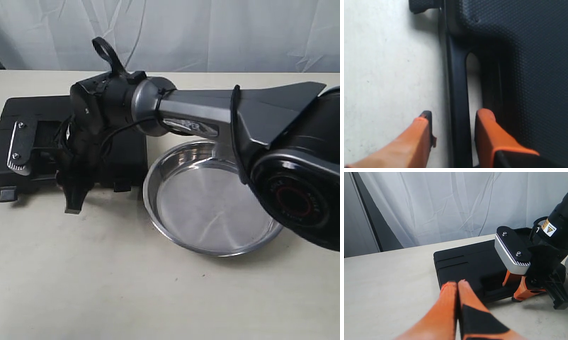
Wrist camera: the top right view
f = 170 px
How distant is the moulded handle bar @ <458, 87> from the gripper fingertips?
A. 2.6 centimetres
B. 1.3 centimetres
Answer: A. 2.6 centimetres
